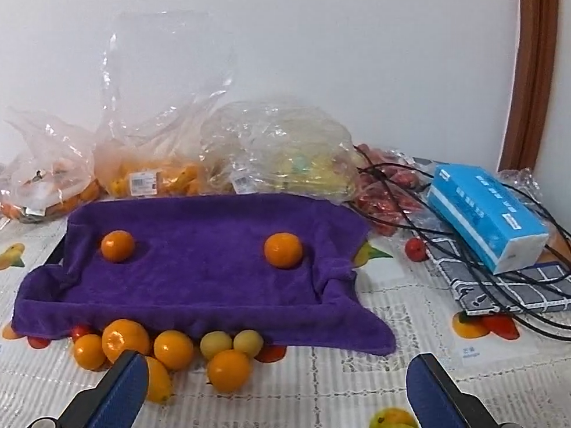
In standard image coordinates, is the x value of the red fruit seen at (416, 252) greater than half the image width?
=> yes
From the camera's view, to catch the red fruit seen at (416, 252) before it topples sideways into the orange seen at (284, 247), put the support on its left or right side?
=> left
